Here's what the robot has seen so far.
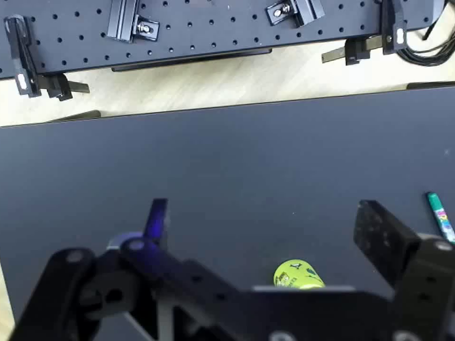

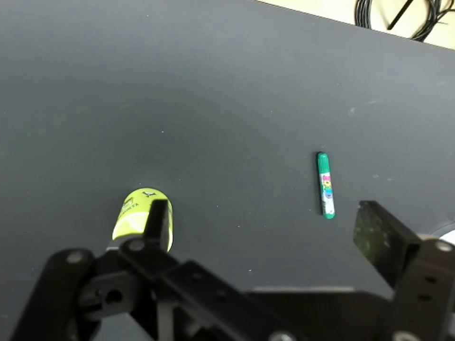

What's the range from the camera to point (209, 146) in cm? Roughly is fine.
about 56 centimetres
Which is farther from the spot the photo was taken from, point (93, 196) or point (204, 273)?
point (93, 196)
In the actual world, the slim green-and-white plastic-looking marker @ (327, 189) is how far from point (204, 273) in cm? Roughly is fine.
about 54 centimetres
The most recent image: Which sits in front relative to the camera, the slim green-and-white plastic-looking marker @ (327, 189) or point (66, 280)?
point (66, 280)
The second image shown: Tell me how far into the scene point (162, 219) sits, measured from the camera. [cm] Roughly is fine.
about 13 centimetres
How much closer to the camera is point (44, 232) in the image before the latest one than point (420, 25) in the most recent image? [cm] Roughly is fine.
65 centimetres
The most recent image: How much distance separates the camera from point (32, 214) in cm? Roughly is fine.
about 56 centimetres
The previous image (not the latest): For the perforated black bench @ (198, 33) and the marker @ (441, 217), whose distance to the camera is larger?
the marker
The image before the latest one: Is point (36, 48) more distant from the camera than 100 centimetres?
no
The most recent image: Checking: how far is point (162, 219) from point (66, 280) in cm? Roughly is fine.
about 5 centimetres
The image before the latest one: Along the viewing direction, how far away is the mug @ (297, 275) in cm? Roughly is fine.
about 65 centimetres
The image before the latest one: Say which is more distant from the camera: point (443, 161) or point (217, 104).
point (217, 104)
